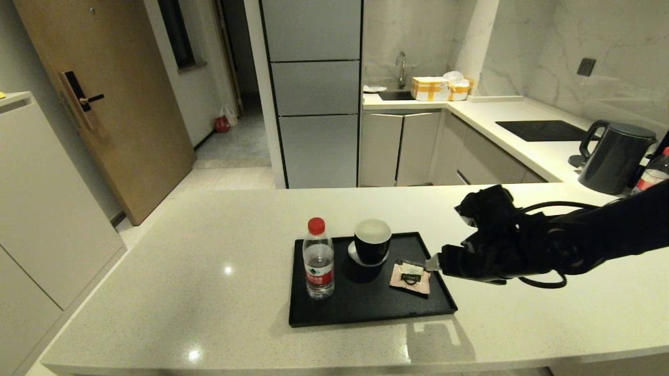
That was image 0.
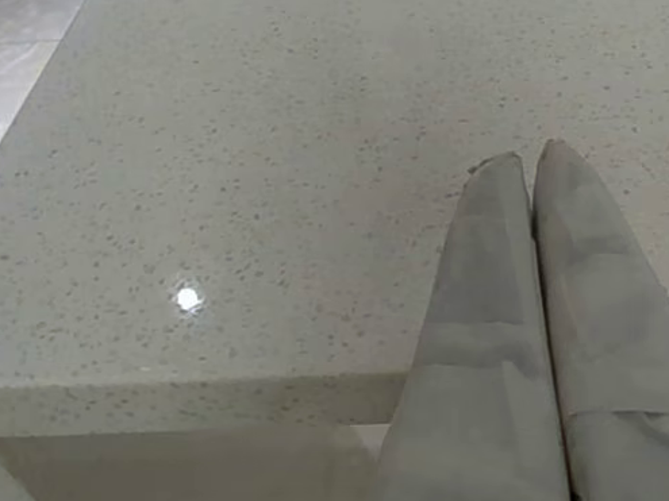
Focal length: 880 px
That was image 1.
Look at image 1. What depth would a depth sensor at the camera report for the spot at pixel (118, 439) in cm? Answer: ~43.0 centimetres.
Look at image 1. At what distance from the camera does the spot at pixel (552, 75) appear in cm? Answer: ~50.4 centimetres.
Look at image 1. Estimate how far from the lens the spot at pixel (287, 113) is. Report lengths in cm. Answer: ~49.6 centimetres.
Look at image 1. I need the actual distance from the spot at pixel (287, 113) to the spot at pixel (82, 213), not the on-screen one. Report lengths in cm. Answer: ~12.3 centimetres.
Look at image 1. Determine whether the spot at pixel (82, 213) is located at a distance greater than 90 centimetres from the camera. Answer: No.
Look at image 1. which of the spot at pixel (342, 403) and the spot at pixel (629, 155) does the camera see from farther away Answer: The spot at pixel (629, 155).
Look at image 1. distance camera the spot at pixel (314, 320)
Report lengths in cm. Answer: ~37.9 centimetres.
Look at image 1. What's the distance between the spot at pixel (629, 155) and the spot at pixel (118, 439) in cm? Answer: ~28.9 centimetres.
